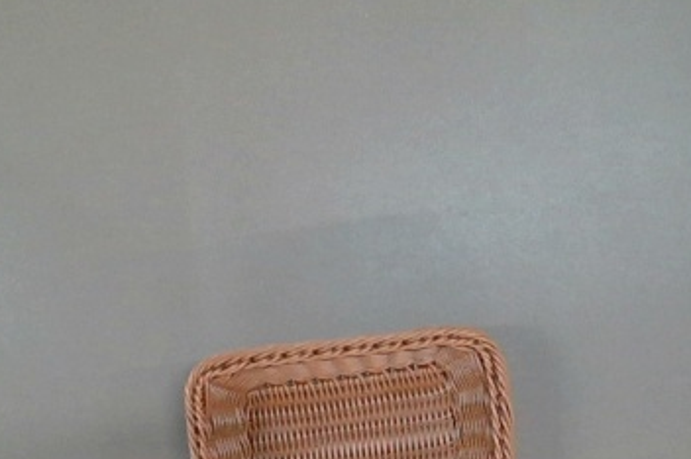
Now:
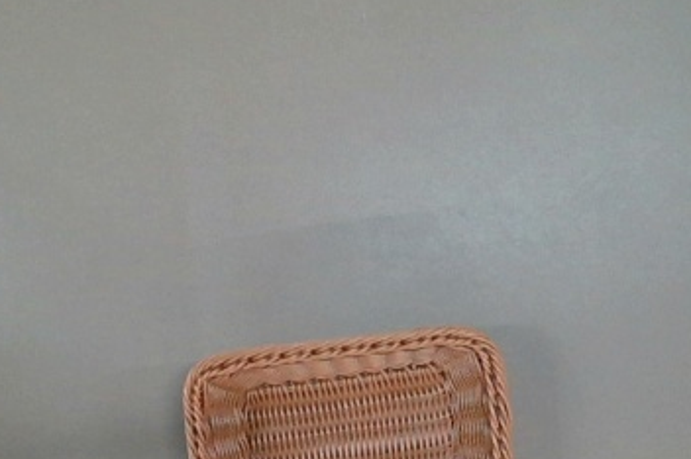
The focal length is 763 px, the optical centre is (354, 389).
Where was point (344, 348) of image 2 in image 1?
[346, 348]
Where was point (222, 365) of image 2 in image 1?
[224, 365]
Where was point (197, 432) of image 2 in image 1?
[198, 432]
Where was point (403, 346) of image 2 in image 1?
[405, 346]
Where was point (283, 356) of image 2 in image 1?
[285, 355]
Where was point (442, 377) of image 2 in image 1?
[444, 377]
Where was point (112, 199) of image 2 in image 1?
[114, 198]
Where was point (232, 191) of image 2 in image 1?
[234, 191]
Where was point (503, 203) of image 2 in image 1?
[505, 203]
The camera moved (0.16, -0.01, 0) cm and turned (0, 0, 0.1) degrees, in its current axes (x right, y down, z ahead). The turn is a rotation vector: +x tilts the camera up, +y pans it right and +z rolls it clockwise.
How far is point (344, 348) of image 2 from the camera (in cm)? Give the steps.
Match in image 1: (346, 348)
Lens distortion: small
Corrected for the turn = (346, 348) rotated by (0, 0, -0.1) degrees = (346, 348)
Disparity in x = 346 - 344 = 2 px, too small to triangulate
Depth ≈ 58.9 cm
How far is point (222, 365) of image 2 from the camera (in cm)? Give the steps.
Match in image 1: (224, 365)
Lens distortion: small
Corrected for the turn = (224, 365) rotated by (0, 0, -0.1) degrees = (224, 365)
Disparity in x = 224 - 222 = 2 px, too small to triangulate
Depth ≈ 58.8 cm
